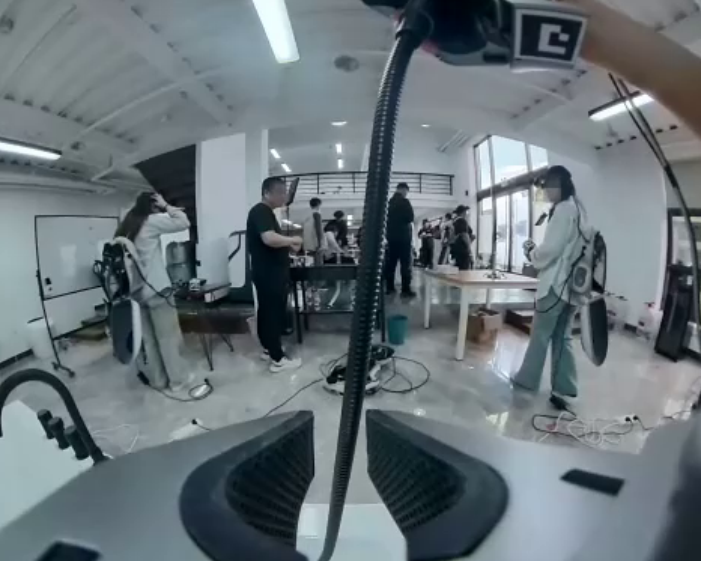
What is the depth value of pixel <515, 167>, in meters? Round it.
4.77m

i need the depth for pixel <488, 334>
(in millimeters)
2231mm

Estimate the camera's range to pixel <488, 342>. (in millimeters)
2250mm

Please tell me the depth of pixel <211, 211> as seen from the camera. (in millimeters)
2782mm

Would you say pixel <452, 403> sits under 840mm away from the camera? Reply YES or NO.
NO

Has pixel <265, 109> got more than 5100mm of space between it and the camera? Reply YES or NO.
NO

